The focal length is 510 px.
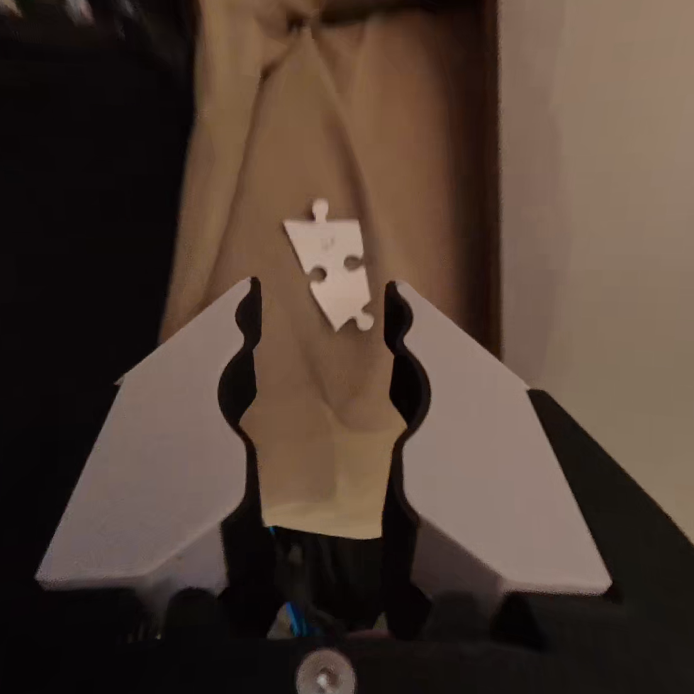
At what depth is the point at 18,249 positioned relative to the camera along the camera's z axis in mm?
108

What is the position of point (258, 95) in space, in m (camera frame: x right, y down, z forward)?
(-0.029, -0.082, 0.160)

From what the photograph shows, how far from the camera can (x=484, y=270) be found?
16.9 cm

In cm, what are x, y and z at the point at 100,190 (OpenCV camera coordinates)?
(-6.3, -4.0, 12.5)

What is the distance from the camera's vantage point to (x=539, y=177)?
0.483 feet

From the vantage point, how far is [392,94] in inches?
6.82

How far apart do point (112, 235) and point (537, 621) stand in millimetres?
128

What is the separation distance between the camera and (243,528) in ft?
0.235

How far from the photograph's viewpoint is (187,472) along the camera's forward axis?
0.076m

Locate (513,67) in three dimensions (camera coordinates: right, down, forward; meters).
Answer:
(0.046, -0.080, 0.144)

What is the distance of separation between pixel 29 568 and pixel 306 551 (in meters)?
0.369

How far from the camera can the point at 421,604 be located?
160 mm

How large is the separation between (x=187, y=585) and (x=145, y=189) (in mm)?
114

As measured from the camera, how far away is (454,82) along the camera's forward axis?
17.4 centimetres

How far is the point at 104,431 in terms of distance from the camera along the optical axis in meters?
0.081
